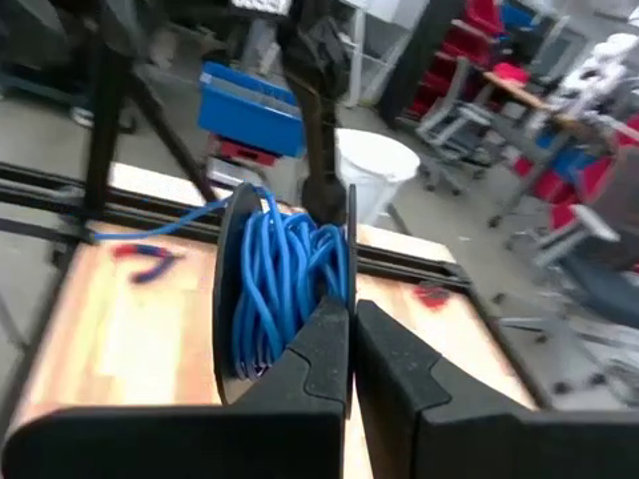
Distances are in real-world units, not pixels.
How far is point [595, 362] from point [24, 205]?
approx. 267.3cm
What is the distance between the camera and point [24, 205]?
approx. 60.4cm
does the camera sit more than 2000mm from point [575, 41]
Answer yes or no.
yes
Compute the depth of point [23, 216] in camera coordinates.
approx. 162.3cm
